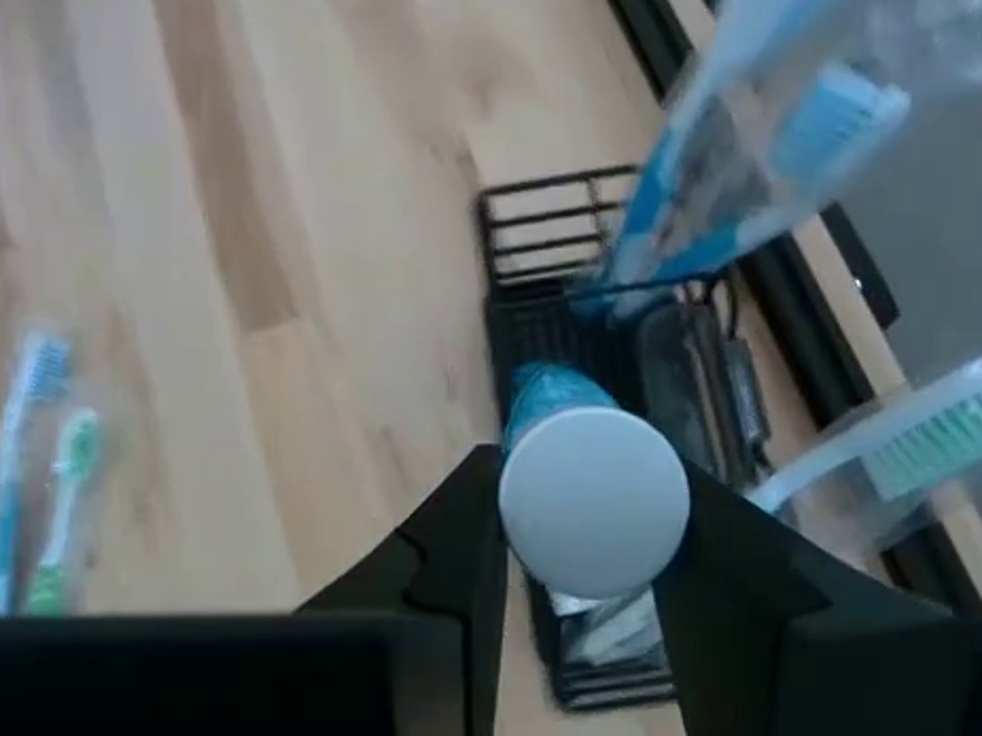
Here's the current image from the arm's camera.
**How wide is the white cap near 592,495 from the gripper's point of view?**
around 0.023 m

